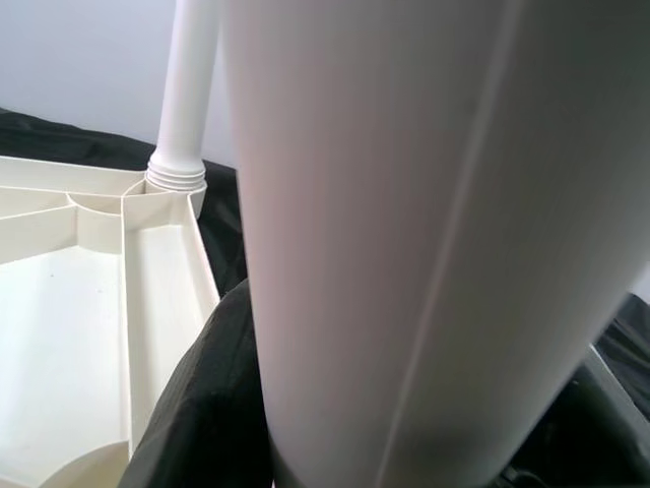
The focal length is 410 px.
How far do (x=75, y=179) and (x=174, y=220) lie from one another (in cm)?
10.0

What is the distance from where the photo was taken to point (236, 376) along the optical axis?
0.058 meters

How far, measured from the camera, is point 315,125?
1.72 inches

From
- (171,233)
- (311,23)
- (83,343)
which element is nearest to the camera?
(311,23)

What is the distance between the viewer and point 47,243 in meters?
0.344

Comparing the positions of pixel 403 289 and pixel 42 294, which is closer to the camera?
pixel 403 289

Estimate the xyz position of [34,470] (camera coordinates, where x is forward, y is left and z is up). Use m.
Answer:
(0.202, 0.143, -0.113)

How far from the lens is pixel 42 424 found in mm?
224

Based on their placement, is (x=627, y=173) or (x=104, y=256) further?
(x=104, y=256)

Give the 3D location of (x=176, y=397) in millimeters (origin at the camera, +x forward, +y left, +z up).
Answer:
(58, 21, -22)

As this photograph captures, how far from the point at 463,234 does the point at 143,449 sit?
1.99 inches

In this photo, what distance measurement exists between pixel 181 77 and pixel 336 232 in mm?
415

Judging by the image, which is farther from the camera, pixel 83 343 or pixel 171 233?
pixel 171 233

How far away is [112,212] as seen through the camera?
1.293 feet

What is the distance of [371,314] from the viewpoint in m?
0.051

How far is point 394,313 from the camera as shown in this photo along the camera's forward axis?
5.0 cm

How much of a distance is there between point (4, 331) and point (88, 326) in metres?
0.048

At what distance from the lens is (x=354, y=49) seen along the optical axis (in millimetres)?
39

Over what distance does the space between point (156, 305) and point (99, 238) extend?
91mm

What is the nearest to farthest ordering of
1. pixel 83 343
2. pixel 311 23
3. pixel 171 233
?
pixel 311 23 → pixel 83 343 → pixel 171 233

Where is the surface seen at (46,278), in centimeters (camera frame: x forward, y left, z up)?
(32.2, 22.0, -3.1)

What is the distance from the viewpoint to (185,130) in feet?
1.412

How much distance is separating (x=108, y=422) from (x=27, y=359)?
0.230ft
